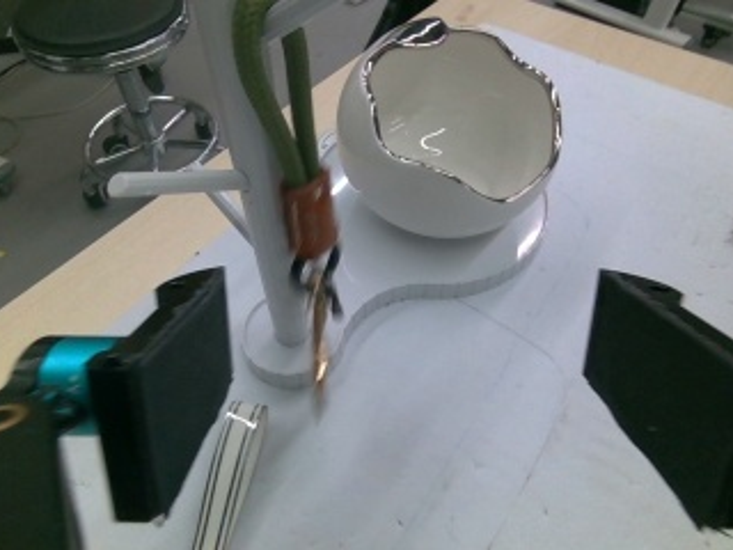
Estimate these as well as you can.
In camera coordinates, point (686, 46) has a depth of 1695 millimeters.
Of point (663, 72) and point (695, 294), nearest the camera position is point (695, 294).
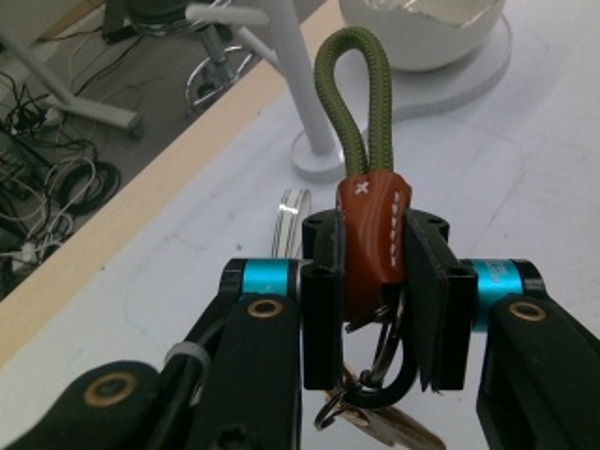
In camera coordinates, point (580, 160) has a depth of 280 millimeters.
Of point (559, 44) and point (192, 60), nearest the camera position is point (559, 44).
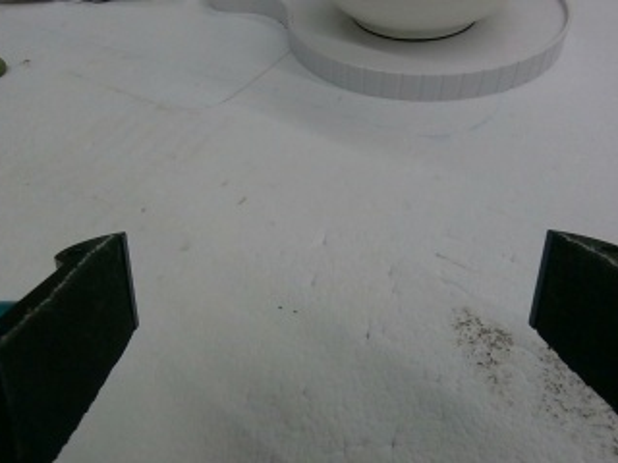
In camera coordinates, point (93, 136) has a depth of 220 millimeters.
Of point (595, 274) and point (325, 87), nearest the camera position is point (595, 274).
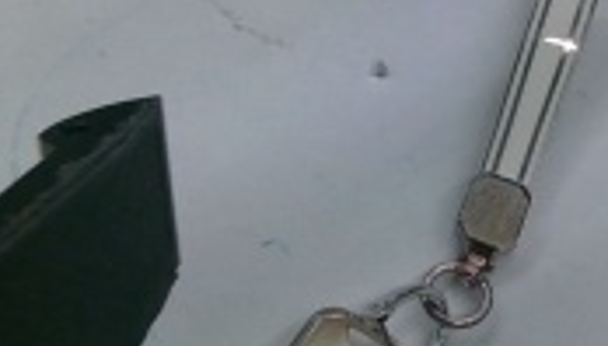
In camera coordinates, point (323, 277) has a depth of 190 millimeters.
